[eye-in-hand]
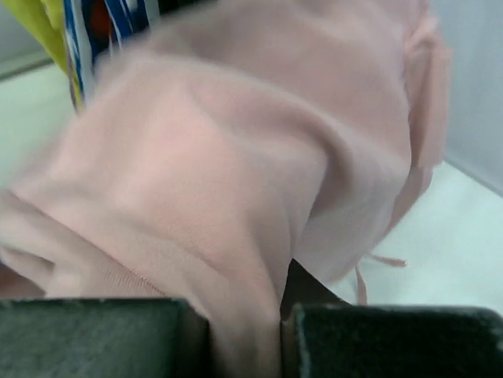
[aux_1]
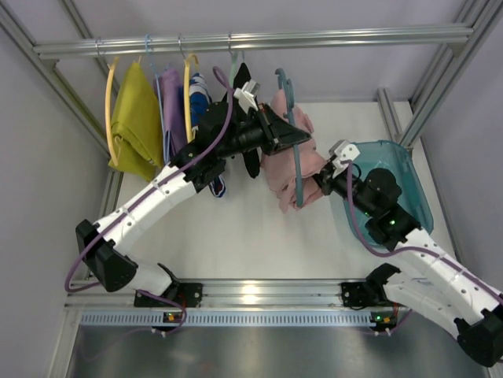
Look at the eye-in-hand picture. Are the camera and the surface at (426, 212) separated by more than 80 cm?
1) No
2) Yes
1) No
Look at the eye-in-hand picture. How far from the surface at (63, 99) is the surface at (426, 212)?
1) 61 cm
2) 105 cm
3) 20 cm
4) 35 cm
1) 61 cm
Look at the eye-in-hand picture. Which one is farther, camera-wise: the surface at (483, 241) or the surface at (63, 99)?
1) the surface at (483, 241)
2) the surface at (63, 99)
2) the surface at (63, 99)
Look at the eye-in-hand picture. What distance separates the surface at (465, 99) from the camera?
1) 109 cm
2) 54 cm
2) 54 cm
